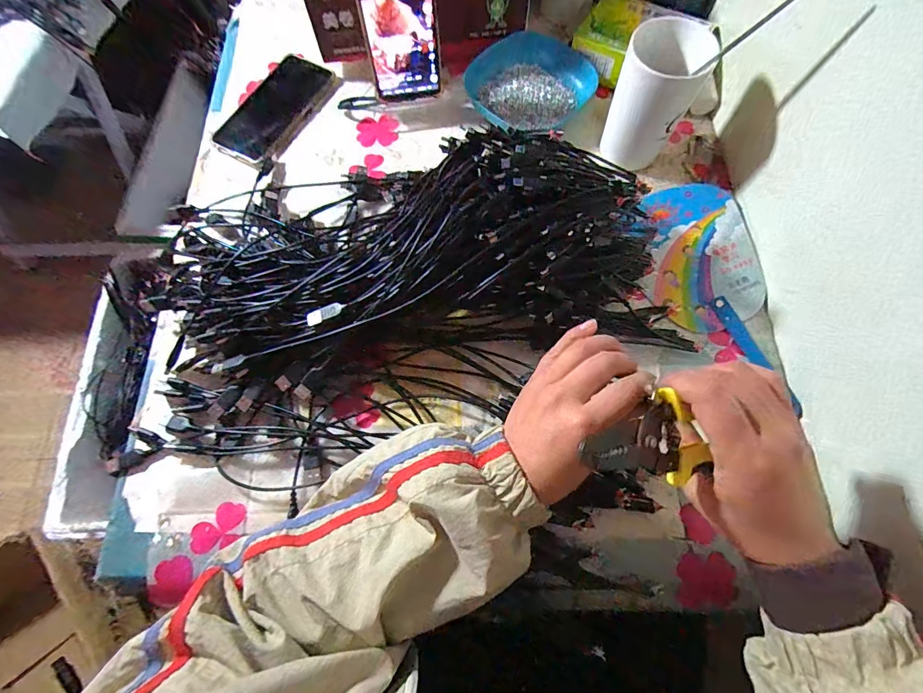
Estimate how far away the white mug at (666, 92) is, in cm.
42.6
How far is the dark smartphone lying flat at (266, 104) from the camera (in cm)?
51.0
